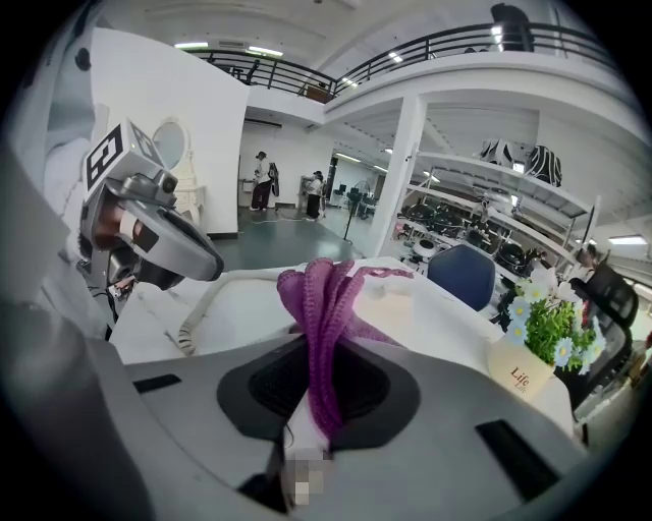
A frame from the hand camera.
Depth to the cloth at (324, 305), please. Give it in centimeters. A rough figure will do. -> 10 cm
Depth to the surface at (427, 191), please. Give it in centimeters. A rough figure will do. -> 146 cm
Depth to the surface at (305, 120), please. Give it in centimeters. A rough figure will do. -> 296 cm
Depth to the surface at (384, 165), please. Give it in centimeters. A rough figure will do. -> 491 cm
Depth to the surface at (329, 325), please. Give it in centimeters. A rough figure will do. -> 9 cm
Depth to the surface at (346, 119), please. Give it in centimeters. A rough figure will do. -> 252 cm
